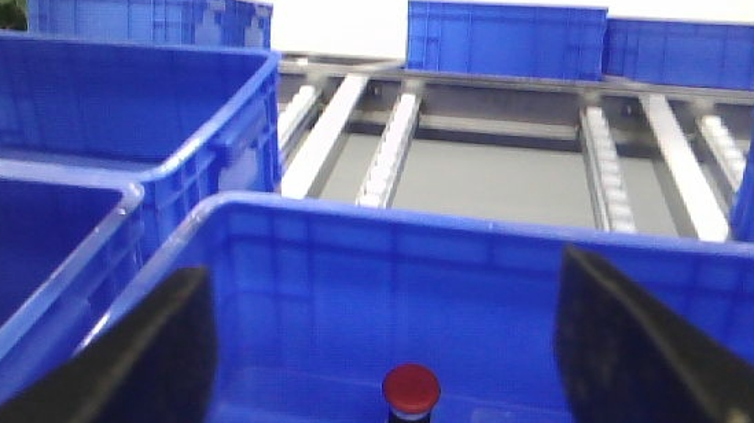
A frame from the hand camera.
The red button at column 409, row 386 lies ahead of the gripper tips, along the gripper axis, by 10.4 inches.
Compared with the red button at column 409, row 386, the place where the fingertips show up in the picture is higher.
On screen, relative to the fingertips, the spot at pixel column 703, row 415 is lower.
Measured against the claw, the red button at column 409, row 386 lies right.
